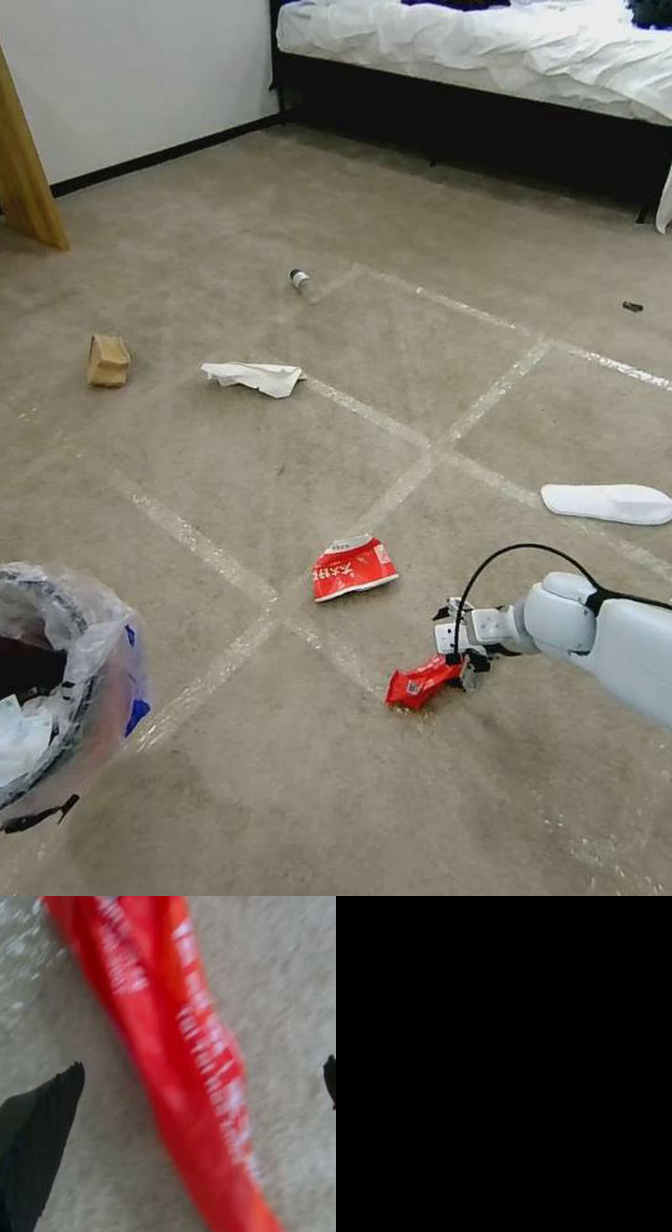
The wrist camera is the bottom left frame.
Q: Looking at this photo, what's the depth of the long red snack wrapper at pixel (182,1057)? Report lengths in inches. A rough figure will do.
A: 5
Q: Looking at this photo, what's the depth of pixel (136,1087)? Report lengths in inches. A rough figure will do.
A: 5
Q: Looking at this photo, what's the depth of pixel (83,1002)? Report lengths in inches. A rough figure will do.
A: 5
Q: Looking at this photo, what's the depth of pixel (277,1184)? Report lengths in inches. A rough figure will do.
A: 6
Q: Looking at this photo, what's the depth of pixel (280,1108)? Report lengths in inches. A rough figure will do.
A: 6
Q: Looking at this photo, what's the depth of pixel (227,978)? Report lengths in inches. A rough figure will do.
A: 6
